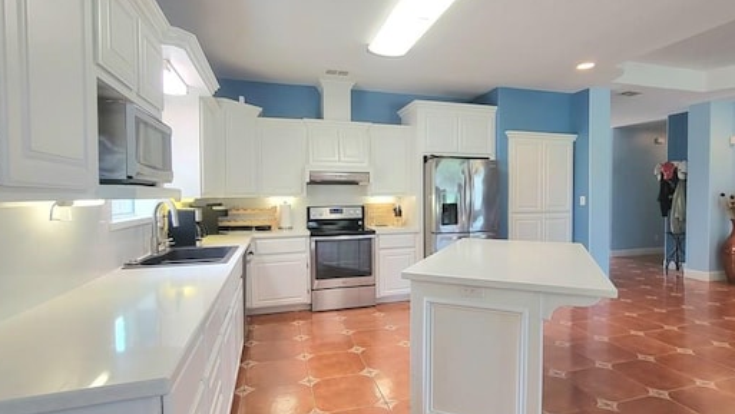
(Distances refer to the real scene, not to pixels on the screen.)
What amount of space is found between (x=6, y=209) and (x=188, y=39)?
1.39 m

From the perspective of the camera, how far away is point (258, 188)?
435 cm

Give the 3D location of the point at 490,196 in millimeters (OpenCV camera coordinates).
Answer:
(1441, -116, 4567)

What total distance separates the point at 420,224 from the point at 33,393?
154 inches

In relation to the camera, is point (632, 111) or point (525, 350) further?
point (632, 111)

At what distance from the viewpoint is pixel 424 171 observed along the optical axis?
464cm

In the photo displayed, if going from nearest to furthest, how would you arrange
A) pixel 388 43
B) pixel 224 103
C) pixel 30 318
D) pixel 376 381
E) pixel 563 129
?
pixel 30 318, pixel 376 381, pixel 388 43, pixel 224 103, pixel 563 129

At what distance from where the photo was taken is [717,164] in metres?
5.19

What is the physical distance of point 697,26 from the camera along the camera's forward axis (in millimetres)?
2983

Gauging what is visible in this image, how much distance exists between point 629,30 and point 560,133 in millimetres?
1933

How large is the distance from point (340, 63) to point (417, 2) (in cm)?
154

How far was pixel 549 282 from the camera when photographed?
1718 mm

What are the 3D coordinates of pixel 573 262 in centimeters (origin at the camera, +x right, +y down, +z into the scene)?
(116, 31, 217)

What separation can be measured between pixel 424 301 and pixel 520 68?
10.2ft

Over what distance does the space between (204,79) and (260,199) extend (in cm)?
188

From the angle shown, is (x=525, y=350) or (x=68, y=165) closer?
(x=68, y=165)

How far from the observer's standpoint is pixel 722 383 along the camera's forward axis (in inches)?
97.6

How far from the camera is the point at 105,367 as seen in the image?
3.44 feet

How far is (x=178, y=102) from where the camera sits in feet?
11.0

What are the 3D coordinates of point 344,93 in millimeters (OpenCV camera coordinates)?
(-250, -1298, 4611)

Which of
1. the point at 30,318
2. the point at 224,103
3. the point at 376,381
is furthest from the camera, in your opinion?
the point at 224,103

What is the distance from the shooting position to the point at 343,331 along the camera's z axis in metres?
3.67

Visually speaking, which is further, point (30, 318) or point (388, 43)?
point (388, 43)
